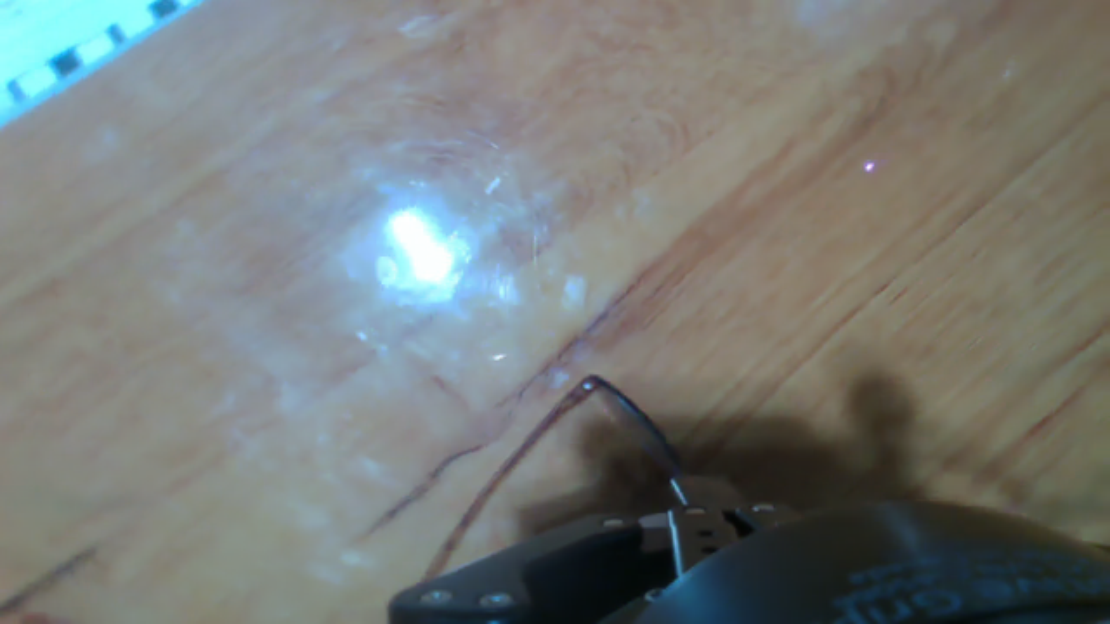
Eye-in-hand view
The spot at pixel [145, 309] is 0.000 m above the table.
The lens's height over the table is 0.336 m.
